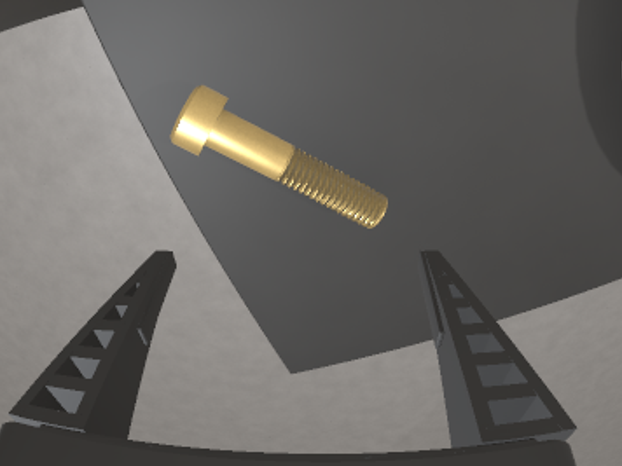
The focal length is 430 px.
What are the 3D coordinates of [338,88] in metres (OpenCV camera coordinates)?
(0.013, -0.071, 0.201)

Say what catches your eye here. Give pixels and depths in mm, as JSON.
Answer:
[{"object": "bolt", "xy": [273, 157], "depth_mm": 196}]

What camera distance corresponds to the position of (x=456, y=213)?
24.3 cm

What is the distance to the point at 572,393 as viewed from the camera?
158.7 centimetres

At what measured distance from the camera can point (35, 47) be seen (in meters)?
0.772

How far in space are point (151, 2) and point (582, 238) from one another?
0.974 ft

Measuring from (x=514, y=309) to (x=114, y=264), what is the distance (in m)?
1.095

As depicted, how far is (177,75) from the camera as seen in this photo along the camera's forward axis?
19.5 centimetres

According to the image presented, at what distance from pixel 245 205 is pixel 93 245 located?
102.2 centimetres

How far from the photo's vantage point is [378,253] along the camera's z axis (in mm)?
259

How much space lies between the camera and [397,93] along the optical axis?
202 millimetres

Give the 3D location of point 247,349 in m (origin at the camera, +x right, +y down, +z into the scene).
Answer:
(-0.207, 0.374, 1.329)

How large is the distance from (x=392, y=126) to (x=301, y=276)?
0.363 ft

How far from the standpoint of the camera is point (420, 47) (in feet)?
0.617

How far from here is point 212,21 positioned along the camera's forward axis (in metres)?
0.181
